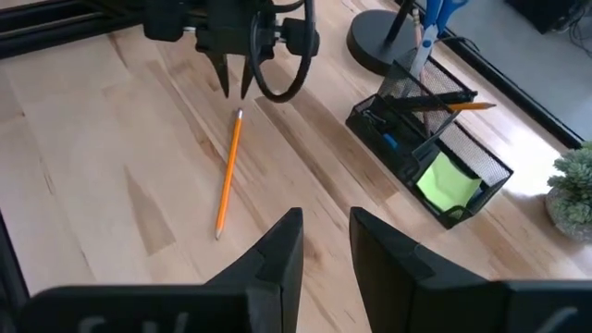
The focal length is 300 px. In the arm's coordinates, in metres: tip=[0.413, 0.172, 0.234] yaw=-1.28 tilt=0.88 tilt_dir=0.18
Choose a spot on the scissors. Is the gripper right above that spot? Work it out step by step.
Scissors: pixel (435, 21)
Spot straight below the gripper: (281, 297)
Gap right in the image ≈ 0.182 m
Gap up in the image ≈ 0.322 m
Image right, in the arm's axes = (cos(yaw), sin(yaw)) = (cos(-1.28), sin(-1.28)) = (0.287, -0.958)
Image up, in the arm's axes = (-sin(yaw), cos(yaw)) = (0.958, 0.287)
Move = gap right · image right + gap up · image up = 0.182 · (0.287, -0.958) + 0.322 · (0.958, 0.287) = (0.361, -0.082) m
New position = tip + move = (0.413, 0.172) + (0.361, -0.082) = (0.774, 0.090) m
Length of the move = √(0.361² + (-0.082)²) = 0.370 m
Lined up (within 0.02 m)? 0.370 ≥ 0.02, so no
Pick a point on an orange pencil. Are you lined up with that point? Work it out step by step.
Orange pencil: pixel (223, 208)
Spot straight below the gripper: (281, 297)
Gap right in the image ≈ -0.072 m
Gap up in the image ≈ 0.095 m
Image right, in the arm's axes = (cos(yaw), sin(yaw)) = (cos(-1.28), sin(-1.28)) = (0.287, -0.958)
Image up, in the arm's axes = (-sin(yaw), cos(yaw)) = (0.958, 0.287)
Move = gap right · image right + gap up · image up = -0.072 · (0.287, -0.958) + 0.095 · (0.958, 0.287) = (0.070, 0.096) m
New position = tip + move = (0.413, 0.172) + (0.070, 0.096) = (0.483, 0.268) m
Length of the move = √(0.070² + 0.096²) = 0.119 m
Lined up (within 0.02 m)? 0.119 ≥ 0.02, so no
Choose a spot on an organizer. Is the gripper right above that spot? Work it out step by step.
Organizer: pixel (428, 134)
Spot straight below the gripper: (281, 297)
Gap right in the image ≈ 0.193 m
Gap up in the image ≈ 0.205 m
Image right, in the arm's axes = (cos(yaw), sin(yaw)) = (cos(-1.28), sin(-1.28)) = (0.287, -0.958)
Image up, in the arm's axes = (-sin(yaw), cos(yaw)) = (0.958, 0.287)
Move = gap right · image right + gap up · image up = 0.193 · (0.287, -0.958) + 0.205 · (0.958, 0.287) = (0.252, -0.126) m
New position = tip + move = (0.413, 0.172) + (0.252, -0.126) = (0.665, 0.046) m
Length of the move = √(0.252² + (-0.126)²) = 0.282 m
Lined up (within 0.02 m)? 0.282 ≥ 0.02, so no
